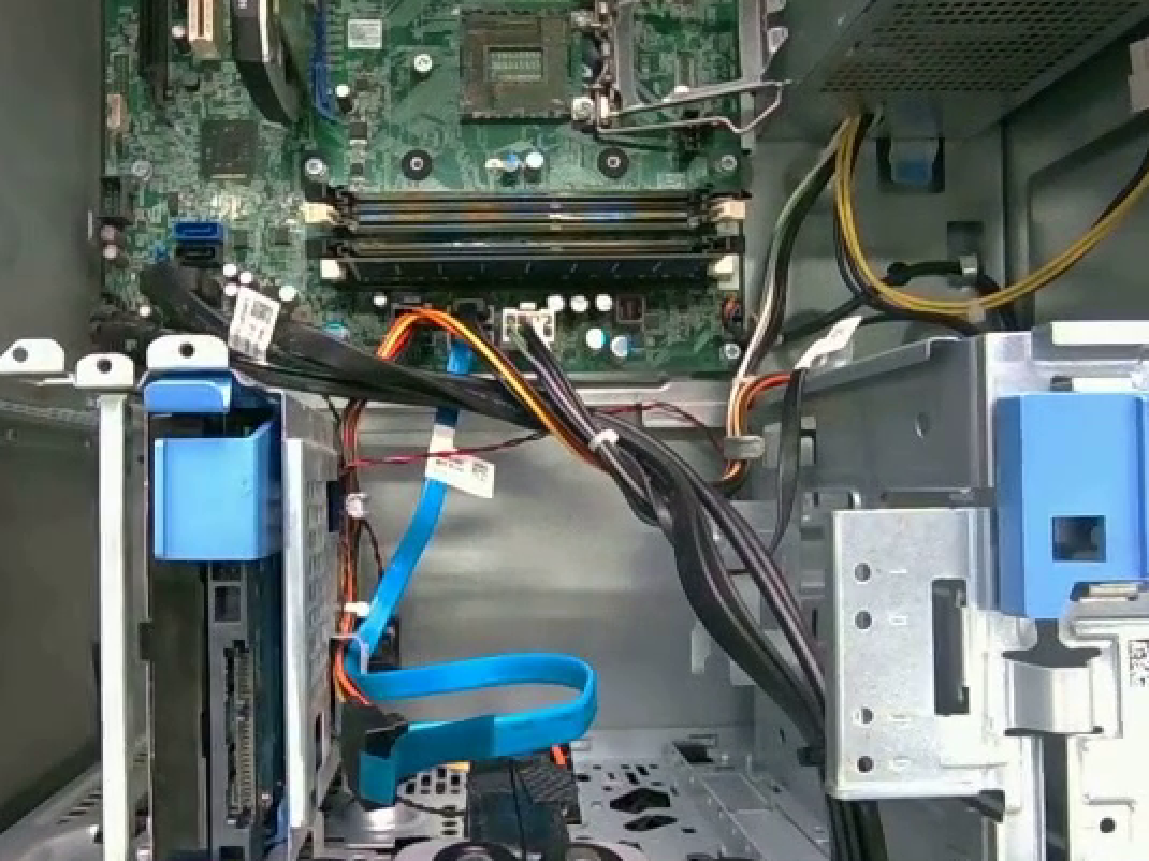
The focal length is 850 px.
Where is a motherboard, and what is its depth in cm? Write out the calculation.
Position in the image: (361, 136)
Edge pixels: (106, 163), (748, 163)
Size in pixels = 748 - 106 = 642 px
Real size: about 24.6 cm
Depth = focal length * real size / size in pixels = 850 * 24.6 / 642 = 32.6 cm
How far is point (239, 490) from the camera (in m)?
0.182
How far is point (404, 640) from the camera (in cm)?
34.1
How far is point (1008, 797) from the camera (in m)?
0.179
